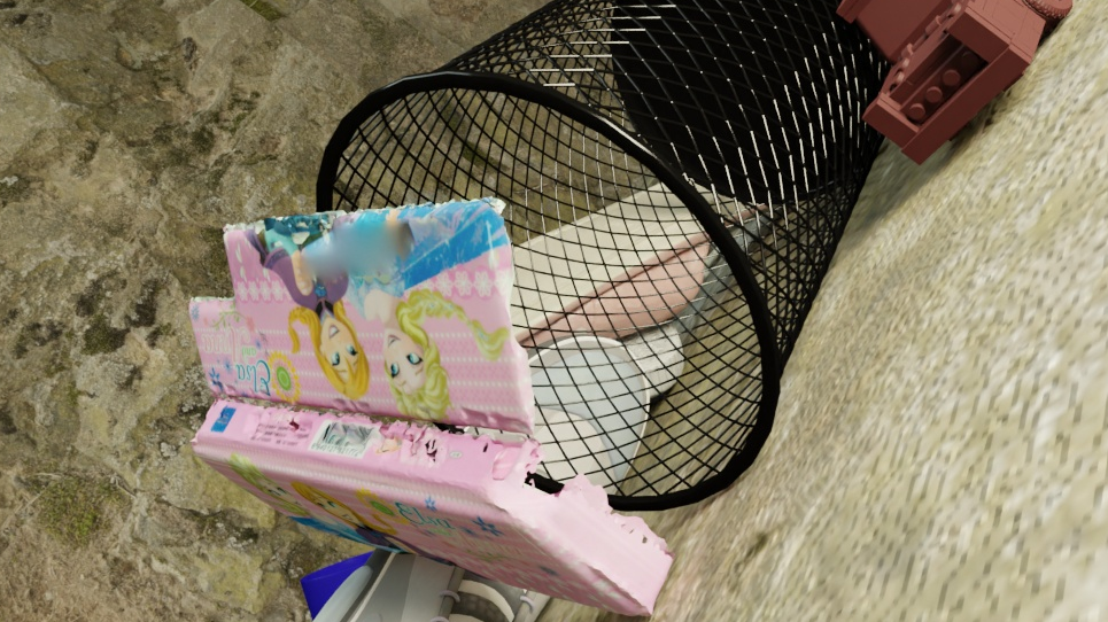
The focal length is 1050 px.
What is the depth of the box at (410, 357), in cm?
40.6
